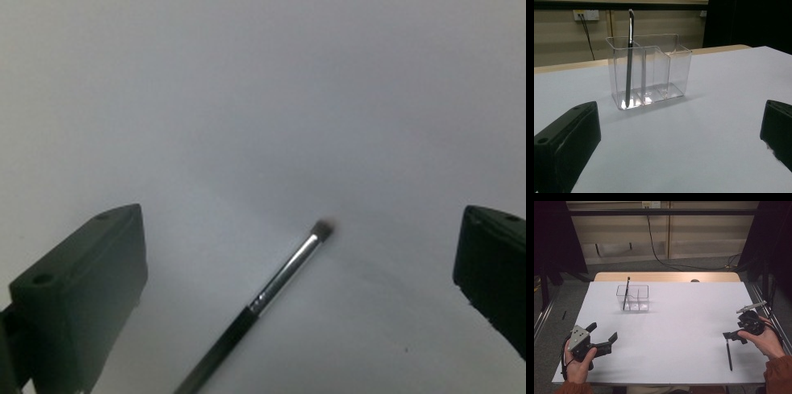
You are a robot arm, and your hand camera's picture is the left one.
Question: Which lies at the greater depth: pixel (301, 250) or pixel (49, 58)? Answer in a sentence.
Answer: The farther one is pixel (49, 58).

Question: Compute the depth of the makeup brush at (265, 299) in camera coordinates. No need to be exact. Tell me briefly.
Answer: About 157mm.

Question: Is pixel (426, 273) nearer the camera than pixel (489, 273), or is it the reverse? Answer in a sentence.
Answer: The closer one is pixel (489, 273).

Question: Estimate depth: pixel (502, 151). No need to be exact. Tell me briefly.
Answer: About 161mm from the camera.

